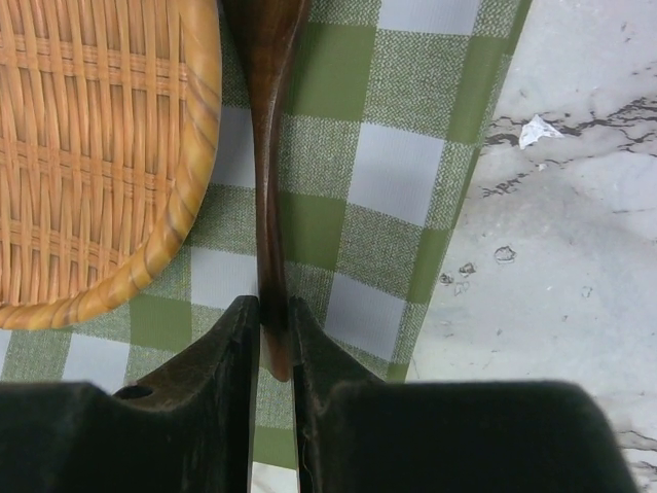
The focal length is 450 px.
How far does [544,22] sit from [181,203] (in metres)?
0.10

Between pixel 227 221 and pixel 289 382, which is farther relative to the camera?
pixel 289 382

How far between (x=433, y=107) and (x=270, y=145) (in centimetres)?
4.4

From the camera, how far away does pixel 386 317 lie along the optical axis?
0.14 metres

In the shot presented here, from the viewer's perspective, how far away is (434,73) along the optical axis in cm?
11.3

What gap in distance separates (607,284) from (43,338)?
203mm

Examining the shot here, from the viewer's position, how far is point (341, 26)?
0.12 meters

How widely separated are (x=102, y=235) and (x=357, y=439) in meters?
0.13

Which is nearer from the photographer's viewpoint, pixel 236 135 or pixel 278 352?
pixel 236 135

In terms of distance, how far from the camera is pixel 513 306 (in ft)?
0.50

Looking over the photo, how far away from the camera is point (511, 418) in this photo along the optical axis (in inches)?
1.28

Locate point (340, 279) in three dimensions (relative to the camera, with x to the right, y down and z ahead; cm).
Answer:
(0.4, 1.1, 14.4)

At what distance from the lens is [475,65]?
0.353ft

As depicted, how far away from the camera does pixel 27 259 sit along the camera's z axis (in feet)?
0.46

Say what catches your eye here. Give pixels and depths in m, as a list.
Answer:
- spoon (267, 154): 0.127 m

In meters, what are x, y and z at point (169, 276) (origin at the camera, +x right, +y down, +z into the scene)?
(-0.057, 0.011, 0.156)

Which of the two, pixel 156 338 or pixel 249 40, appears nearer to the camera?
pixel 249 40

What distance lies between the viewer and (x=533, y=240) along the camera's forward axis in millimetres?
141
